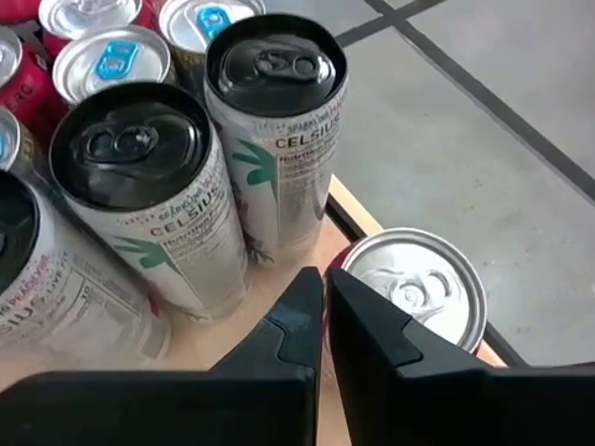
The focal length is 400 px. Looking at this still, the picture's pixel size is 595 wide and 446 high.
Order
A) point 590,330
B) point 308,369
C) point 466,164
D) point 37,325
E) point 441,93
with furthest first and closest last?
point 441,93 → point 466,164 → point 590,330 → point 37,325 → point 308,369

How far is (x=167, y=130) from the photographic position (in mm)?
138

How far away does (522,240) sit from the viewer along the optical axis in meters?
1.25

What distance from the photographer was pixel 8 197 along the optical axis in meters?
0.12

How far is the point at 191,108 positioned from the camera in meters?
0.14

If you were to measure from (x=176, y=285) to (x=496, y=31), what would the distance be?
1919 millimetres

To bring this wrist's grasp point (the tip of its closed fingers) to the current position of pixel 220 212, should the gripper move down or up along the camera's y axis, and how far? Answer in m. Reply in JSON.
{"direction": "up", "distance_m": 0.021}

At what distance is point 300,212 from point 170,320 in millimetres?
122

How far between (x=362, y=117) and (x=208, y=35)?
4.363 ft

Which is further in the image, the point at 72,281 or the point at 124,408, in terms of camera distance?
the point at 72,281

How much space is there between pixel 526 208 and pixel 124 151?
4.628 feet

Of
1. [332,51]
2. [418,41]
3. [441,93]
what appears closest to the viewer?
[332,51]

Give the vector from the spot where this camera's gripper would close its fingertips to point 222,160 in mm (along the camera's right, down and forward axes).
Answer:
(-36, -40, 34)

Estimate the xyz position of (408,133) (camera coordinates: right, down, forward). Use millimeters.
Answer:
(391, -318, 1425)

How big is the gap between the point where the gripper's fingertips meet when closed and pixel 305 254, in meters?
0.16

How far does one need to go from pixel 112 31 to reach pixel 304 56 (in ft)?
0.33

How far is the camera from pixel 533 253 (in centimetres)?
123.3

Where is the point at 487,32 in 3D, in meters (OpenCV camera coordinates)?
(0.791, -0.791, 1.664)

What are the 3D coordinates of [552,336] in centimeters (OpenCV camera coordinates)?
(71.0, 31.6, 112.7)

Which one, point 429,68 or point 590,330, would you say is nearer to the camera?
point 590,330

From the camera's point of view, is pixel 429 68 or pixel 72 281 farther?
pixel 429 68

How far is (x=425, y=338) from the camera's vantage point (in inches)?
2.66

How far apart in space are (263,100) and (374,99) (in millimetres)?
1438

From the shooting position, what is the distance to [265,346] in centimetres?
6.5

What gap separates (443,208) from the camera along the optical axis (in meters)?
1.29

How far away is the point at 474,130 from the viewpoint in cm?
143.5

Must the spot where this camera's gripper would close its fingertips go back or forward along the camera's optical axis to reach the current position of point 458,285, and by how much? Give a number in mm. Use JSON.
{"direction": "forward", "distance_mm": 40}
